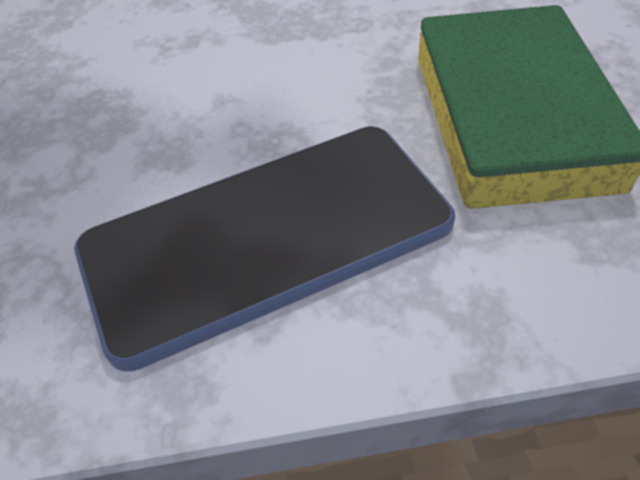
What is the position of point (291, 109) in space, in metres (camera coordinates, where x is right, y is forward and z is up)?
(-0.014, 0.305, 0.066)

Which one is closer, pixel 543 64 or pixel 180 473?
pixel 180 473

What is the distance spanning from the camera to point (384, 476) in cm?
102.4

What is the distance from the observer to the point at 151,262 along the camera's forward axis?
0.24 metres

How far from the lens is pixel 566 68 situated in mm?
273

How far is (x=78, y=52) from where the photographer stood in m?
0.35

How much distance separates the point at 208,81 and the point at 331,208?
0.396 ft

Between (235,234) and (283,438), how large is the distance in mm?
84

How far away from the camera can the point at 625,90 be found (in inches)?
11.82

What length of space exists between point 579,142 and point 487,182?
40mm

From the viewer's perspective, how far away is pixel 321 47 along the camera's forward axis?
337 mm

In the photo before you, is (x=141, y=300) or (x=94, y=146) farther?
(x=94, y=146)

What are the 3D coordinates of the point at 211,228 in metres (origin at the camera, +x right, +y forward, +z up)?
(-0.044, 0.247, 0.005)

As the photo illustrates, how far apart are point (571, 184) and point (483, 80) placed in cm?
6.1

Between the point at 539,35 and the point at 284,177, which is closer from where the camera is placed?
the point at 284,177

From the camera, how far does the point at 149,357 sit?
21.3 cm

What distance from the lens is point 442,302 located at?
8.99 inches
